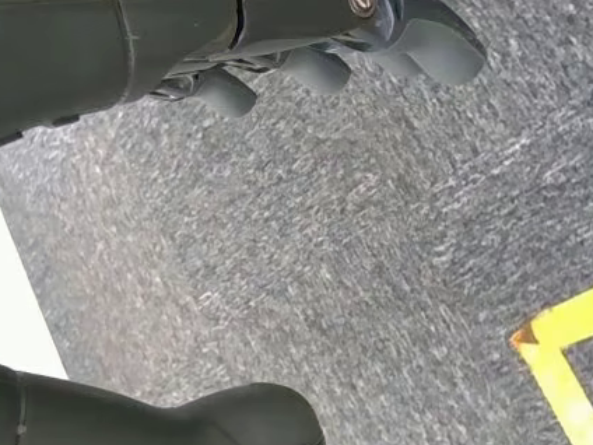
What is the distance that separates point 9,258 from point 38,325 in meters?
0.19

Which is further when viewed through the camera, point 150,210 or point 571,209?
point 150,210

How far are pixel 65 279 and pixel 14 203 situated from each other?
0.24 metres

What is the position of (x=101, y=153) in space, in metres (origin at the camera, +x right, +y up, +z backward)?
(-0.377, 0.134, -1.175)

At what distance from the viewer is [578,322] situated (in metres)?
0.62

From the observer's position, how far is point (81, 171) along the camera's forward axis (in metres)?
1.23

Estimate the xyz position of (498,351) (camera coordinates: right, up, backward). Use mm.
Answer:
(234, -150, -691)

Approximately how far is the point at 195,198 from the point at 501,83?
54.8cm

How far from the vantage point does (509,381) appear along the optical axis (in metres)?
0.69

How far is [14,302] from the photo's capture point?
149.3 cm

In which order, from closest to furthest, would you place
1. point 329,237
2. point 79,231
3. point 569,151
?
point 569,151 → point 329,237 → point 79,231

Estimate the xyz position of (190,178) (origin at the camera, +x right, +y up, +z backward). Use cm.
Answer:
(-17.4, 7.3, -100.7)

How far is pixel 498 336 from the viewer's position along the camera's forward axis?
68.8cm

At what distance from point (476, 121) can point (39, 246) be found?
1108mm

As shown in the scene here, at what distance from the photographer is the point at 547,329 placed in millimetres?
646

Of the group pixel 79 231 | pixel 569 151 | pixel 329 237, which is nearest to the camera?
pixel 569 151

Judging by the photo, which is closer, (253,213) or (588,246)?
(588,246)

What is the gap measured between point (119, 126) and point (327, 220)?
19.67 inches

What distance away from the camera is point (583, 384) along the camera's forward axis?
62.8 cm

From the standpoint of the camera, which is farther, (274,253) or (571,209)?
(274,253)

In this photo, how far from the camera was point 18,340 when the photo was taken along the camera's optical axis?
144.5cm

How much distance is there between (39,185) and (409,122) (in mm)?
952

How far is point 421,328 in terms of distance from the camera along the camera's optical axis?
758mm
